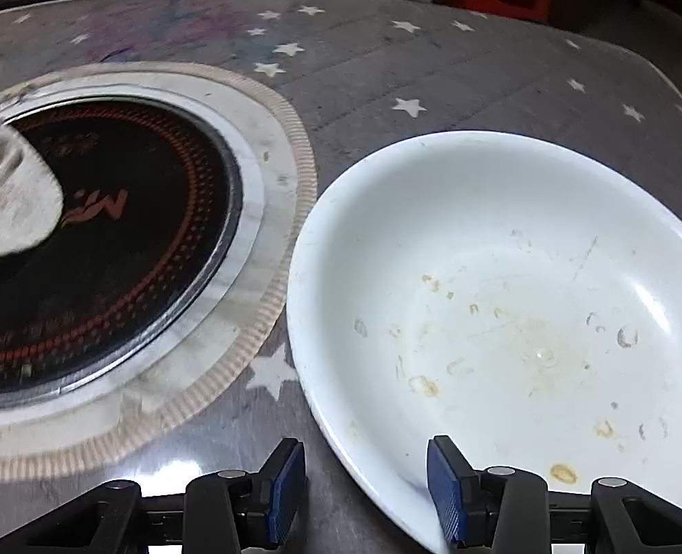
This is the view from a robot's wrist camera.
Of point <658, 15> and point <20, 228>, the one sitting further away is point <658, 15>.
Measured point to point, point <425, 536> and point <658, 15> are four hundred ninety-three centimetres apart.
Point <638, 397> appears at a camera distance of nineteen centimetres.
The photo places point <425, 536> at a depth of twelve centimetres.
